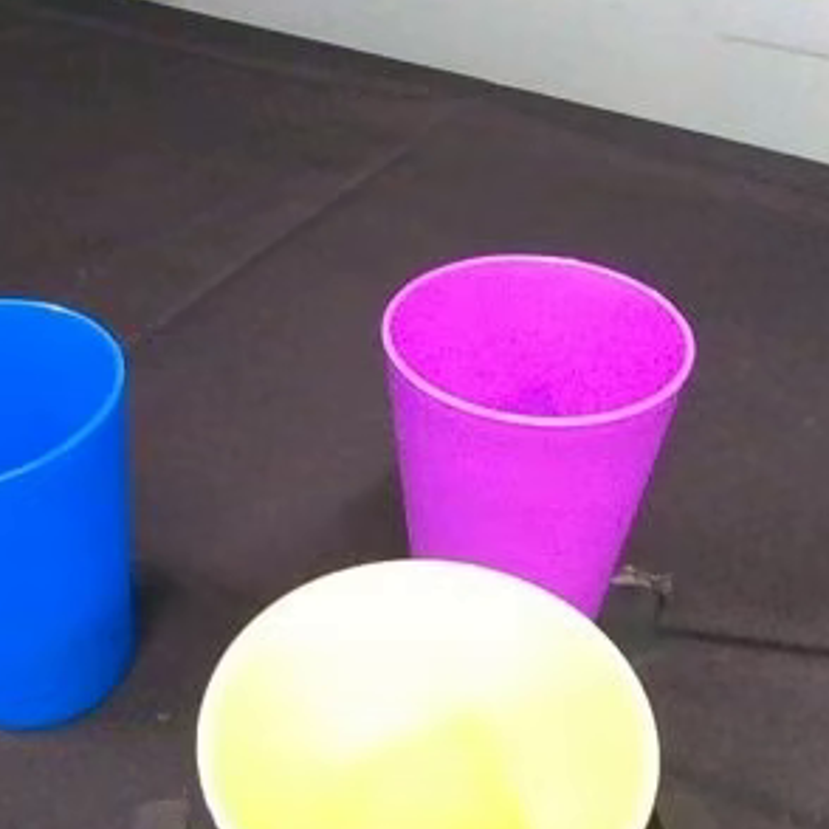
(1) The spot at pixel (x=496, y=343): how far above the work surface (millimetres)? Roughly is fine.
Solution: 62
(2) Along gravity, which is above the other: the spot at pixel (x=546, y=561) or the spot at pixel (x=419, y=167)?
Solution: spot at pixel (x=546, y=561)
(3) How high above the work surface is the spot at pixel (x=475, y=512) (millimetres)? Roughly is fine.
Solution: 56
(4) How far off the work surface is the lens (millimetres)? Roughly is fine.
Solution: 211
